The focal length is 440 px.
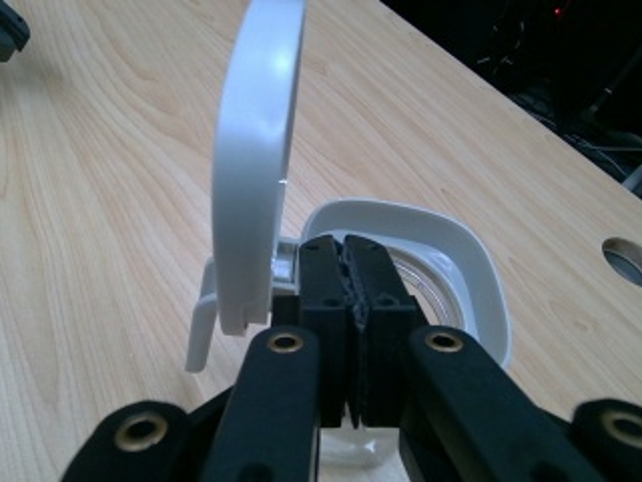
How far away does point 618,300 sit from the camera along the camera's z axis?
31.9cm

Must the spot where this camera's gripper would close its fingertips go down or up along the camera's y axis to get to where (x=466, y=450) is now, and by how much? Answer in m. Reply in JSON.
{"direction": "down", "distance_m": 0.019}

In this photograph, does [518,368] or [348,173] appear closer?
[518,368]

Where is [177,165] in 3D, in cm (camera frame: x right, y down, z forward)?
(-10.4, -5.5, 31.2)

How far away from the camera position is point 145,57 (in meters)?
0.389

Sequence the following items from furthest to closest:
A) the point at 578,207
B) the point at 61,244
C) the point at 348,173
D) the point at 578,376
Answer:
the point at 578,207, the point at 348,173, the point at 578,376, the point at 61,244

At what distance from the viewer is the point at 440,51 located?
0.520 metres

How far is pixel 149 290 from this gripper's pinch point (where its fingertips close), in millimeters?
167

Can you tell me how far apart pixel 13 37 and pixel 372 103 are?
0.293 m

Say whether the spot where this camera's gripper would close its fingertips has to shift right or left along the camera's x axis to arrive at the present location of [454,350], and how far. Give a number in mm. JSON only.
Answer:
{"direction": "right", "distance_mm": 17}

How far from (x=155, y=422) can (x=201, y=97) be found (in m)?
0.353

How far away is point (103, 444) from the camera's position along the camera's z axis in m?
0.054

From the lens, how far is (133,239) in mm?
263

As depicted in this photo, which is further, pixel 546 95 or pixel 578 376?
pixel 546 95

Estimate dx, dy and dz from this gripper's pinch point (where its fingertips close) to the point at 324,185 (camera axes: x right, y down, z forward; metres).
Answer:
(-0.002, -0.048, 0.217)

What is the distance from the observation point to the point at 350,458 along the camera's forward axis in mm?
211

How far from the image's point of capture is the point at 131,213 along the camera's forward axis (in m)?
0.275

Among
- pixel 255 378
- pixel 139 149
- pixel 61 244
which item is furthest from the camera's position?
pixel 139 149

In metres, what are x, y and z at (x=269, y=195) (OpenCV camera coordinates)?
(-0.009, -0.008, 0.078)

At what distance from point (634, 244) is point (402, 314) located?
374 millimetres

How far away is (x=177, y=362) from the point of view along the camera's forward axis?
0.221 metres

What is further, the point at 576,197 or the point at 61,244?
the point at 576,197

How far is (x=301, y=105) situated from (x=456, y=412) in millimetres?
365

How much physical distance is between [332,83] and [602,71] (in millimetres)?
1611

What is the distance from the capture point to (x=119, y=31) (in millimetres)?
407

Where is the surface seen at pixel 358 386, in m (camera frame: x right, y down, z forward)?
(0.007, 0.027, 0.081)

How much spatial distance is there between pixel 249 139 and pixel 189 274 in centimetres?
19.4
